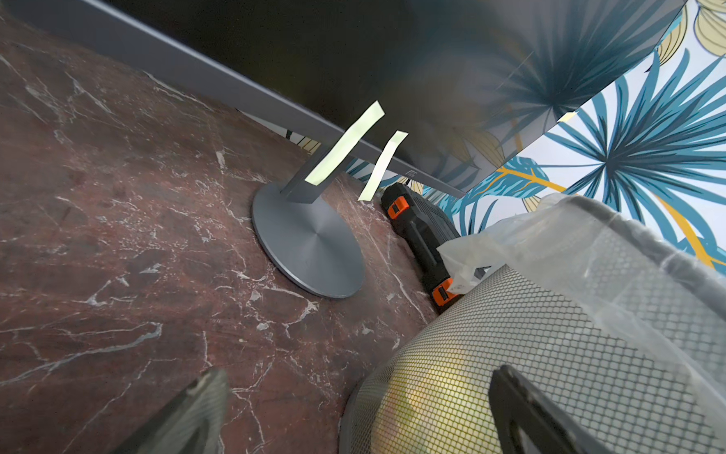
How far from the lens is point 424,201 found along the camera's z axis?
2.584 ft

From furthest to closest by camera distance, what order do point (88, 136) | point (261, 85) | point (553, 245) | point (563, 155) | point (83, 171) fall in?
point (563, 155) → point (88, 136) → point (83, 171) → point (553, 245) → point (261, 85)

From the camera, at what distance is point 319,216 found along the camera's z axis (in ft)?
1.46

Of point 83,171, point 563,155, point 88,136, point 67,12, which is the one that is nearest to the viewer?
point 67,12

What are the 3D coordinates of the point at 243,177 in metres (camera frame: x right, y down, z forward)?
(-0.172, -0.067, 0.392)

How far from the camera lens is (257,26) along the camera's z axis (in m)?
0.11

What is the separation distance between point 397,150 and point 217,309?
0.717 feet

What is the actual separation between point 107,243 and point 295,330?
0.589ft

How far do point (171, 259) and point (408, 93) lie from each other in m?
0.24

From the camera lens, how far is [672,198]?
0.59m

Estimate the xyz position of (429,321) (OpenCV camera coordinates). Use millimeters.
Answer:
(125, 166, 530)

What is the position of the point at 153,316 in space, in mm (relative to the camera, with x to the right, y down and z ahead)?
(-160, 64, 209)

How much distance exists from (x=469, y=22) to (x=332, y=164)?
128 millimetres

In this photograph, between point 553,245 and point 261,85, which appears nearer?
point 261,85

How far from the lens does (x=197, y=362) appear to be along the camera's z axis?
0.21 metres

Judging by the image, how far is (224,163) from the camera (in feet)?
1.25

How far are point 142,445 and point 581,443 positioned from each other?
0.322 feet

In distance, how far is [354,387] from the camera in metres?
0.31

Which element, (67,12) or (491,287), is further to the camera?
(491,287)

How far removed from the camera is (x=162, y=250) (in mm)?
244

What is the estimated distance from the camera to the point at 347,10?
0.424ft

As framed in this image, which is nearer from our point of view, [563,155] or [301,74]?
[301,74]

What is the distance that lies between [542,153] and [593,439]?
34.31 inches
